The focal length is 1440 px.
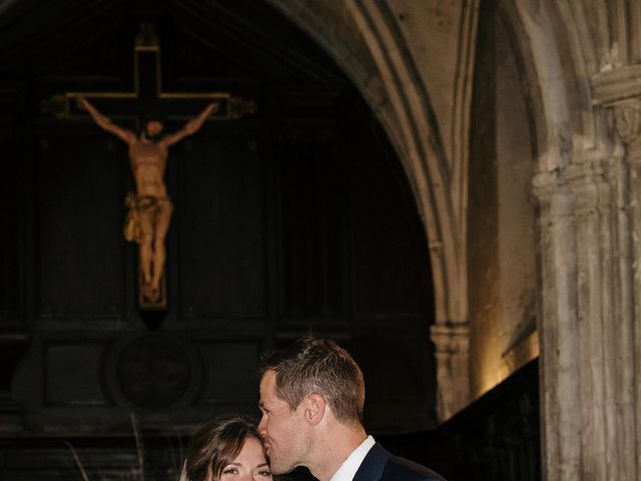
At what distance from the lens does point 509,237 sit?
10.8m

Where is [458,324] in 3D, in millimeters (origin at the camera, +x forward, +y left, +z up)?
(12430, -1190, -723)

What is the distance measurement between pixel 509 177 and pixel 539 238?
11.3ft

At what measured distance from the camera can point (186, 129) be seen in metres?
12.9

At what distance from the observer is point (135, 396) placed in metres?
13.0

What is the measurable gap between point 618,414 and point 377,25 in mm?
5722

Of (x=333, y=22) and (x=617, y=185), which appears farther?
(x=333, y=22)

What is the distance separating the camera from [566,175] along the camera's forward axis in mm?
7242

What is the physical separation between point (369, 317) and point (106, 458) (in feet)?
9.22

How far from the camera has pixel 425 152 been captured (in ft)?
40.5

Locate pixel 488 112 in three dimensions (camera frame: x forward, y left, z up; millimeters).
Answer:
(11391, -1329, 1012)

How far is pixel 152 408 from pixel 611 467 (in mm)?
6781

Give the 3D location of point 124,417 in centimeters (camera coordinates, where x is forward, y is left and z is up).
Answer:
(1294, 176, -159)

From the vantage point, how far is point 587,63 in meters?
7.20

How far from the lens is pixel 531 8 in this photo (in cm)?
763

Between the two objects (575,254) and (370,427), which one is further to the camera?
(370,427)

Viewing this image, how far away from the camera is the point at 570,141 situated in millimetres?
7340

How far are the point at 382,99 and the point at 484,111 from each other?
1.30 metres

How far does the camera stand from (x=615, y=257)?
22.8 feet

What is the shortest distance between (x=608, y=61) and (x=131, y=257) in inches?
272
